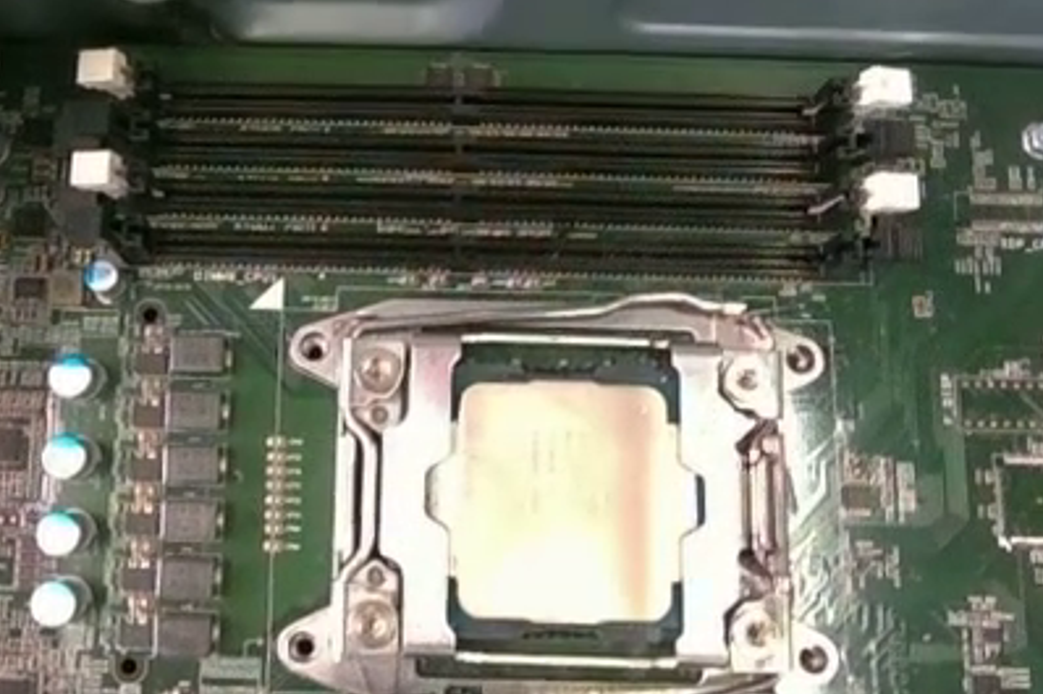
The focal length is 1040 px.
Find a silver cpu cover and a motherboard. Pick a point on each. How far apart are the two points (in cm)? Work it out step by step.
Silver cpu cover: at (562, 535), depth ≈ 18.7 cm
Motherboard: at (263, 391), depth ≈ 19.9 cm
Gap across the image ≈ 6.0 cm
Depth gap = 19.9 − 18.7 = 1.2 cm
Distance = √(gap across the image² + depth gap²) = √(6.0² + 1.2²) = 6.1 cm
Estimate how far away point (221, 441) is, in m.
0.197
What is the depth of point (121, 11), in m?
0.204
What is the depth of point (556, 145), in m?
0.205
